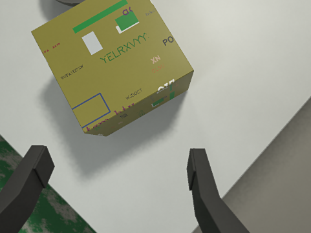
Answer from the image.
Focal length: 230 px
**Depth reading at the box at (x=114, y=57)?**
27.7 cm

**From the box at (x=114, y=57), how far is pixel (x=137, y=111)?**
7.6 cm

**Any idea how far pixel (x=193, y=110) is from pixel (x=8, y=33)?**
33.9 cm

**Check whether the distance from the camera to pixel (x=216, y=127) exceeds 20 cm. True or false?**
true

